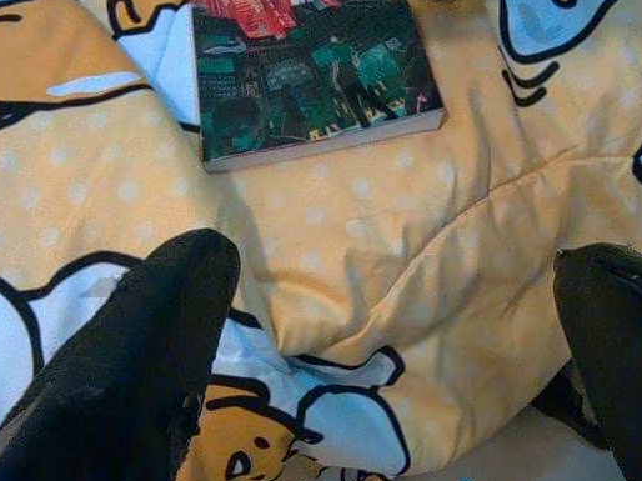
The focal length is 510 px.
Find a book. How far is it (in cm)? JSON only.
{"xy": [314, 66], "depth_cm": 31.2}
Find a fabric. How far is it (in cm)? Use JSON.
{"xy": [391, 330], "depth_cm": 28.2}
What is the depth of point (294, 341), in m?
0.26
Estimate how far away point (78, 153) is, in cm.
27.2
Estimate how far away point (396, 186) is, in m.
0.28
